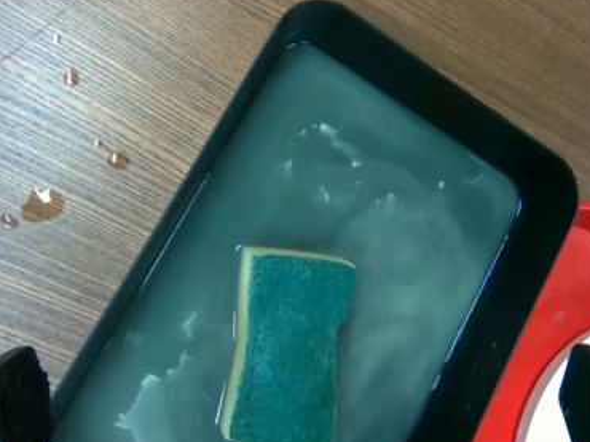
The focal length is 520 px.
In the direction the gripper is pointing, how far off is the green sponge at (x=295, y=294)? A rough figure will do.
That'd be 13 cm.
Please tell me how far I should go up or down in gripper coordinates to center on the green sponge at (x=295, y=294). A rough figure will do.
It's 8 cm down.
